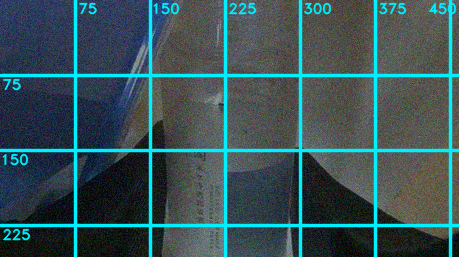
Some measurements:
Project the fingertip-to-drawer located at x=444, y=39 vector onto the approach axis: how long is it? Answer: Estimated 33 millimetres.
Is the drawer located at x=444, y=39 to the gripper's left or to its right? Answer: My answer: right.
